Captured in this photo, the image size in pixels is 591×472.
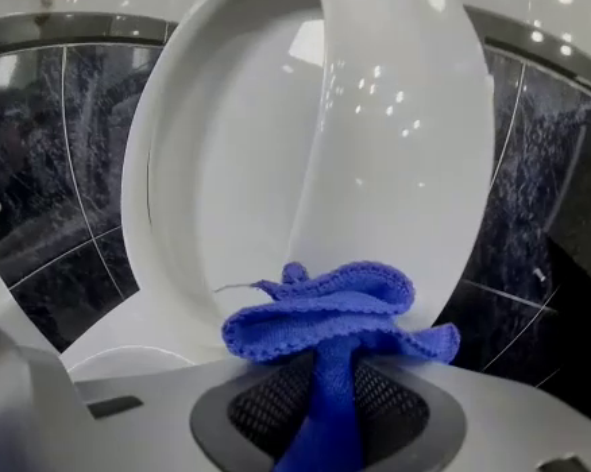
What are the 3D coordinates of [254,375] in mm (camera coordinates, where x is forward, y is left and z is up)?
(71, 18, -53)

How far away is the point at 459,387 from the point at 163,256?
12.83 inches

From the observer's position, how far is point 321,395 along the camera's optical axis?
9.1 centimetres

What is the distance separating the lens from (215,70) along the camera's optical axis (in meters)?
0.171

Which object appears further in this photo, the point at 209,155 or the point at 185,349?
the point at 185,349

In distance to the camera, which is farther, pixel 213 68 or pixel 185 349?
pixel 185 349

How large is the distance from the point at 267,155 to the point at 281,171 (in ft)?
0.061

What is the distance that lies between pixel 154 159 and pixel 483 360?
78.7 centimetres

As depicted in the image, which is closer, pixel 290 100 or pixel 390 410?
pixel 390 410

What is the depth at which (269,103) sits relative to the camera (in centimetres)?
16.6

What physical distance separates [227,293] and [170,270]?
0.108 metres

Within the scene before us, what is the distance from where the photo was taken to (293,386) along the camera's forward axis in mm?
83

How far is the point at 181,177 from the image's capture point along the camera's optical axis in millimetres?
221

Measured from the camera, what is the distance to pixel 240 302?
0.697 ft

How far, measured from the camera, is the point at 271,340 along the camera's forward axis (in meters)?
0.083

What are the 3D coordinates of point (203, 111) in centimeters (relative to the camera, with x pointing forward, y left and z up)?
(18.9, 9.8, 12.6)

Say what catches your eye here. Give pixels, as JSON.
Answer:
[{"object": "cloth", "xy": [325, 324]}, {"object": "upright lid", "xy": [320, 119]}]

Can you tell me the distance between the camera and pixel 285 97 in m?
0.167
